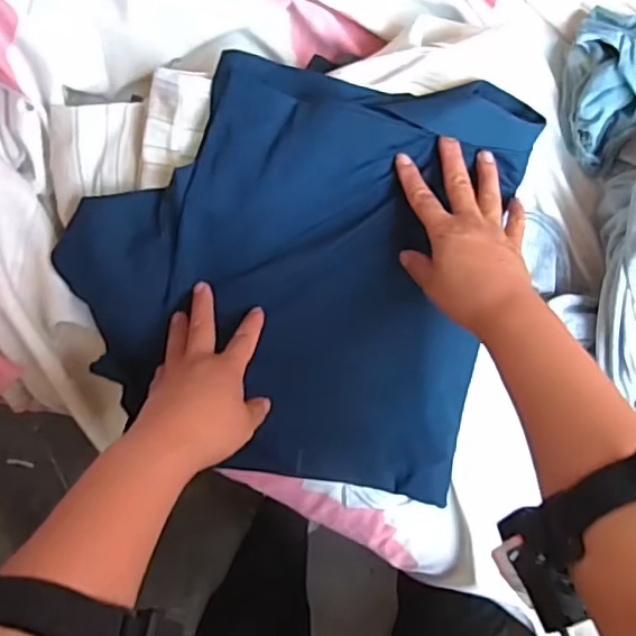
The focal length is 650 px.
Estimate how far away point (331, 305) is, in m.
0.498
